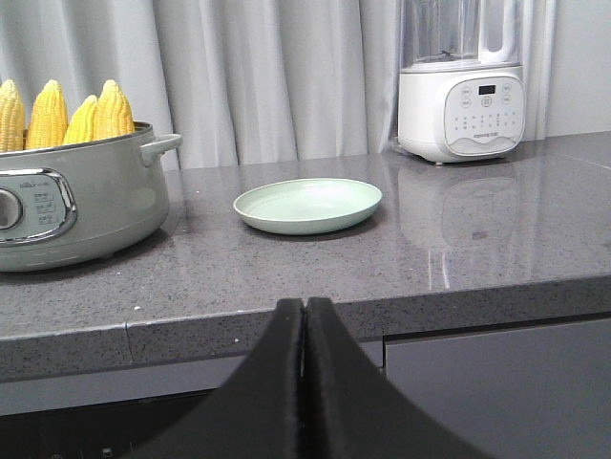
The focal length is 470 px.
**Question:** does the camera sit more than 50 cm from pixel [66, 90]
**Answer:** Yes

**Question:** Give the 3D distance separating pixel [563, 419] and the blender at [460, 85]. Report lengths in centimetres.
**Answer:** 53.3 cm

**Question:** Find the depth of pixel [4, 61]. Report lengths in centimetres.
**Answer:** 91.2 cm

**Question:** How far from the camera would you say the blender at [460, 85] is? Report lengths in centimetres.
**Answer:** 81.0 cm

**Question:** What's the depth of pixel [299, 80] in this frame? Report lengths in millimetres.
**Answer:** 1000 mm

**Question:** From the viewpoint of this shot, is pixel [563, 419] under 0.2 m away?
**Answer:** No

